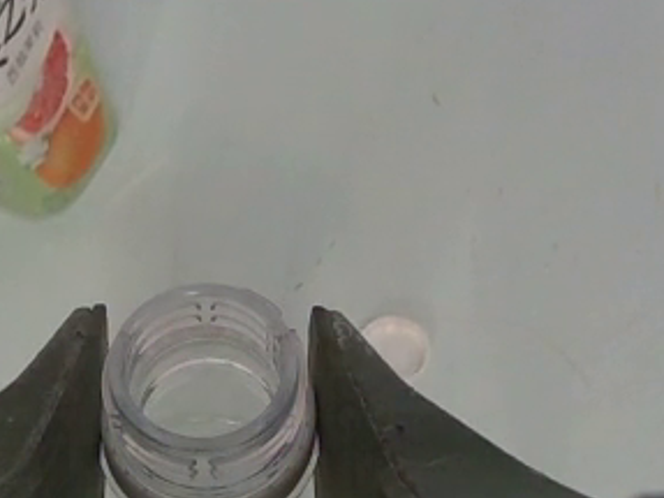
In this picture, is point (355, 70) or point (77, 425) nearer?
point (77, 425)

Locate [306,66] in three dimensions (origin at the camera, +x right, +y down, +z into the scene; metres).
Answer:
(-0.015, -0.099, 0.490)

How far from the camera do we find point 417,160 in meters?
0.456

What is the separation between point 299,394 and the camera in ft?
0.436

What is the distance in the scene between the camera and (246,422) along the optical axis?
0.131m

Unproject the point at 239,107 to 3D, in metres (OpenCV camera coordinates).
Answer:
(-0.050, -0.075, 0.480)

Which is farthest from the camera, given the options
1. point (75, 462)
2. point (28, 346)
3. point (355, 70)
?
point (355, 70)

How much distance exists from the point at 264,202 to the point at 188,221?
0.128 feet

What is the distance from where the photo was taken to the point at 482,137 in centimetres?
46.1

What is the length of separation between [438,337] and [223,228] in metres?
0.116

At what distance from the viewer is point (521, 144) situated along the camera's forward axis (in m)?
0.457

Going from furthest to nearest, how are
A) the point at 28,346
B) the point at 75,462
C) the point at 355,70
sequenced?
the point at 355,70
the point at 28,346
the point at 75,462

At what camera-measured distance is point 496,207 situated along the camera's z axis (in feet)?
1.447

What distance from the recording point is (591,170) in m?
0.448

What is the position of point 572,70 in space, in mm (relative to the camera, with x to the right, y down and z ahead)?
(121, -91, 477)

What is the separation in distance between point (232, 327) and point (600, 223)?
1.084ft

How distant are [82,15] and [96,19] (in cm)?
1.0

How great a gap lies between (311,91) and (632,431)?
0.227 m

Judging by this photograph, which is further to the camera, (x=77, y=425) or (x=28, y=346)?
(x=28, y=346)

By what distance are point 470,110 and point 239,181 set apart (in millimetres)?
123

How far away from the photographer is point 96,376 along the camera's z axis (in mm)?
122

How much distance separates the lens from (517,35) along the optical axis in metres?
0.490
